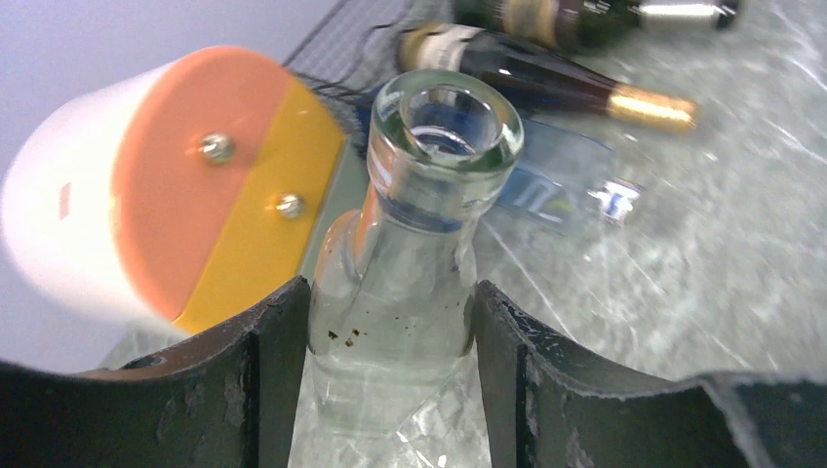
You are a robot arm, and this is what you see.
> Say the wine bottle at (538, 78) is blown rightward. Does it drift toward the edge or the middle of the image?
the edge
> Would the gold cap at (642, 106) get closer to the centre if the camera's view shifted left?
no
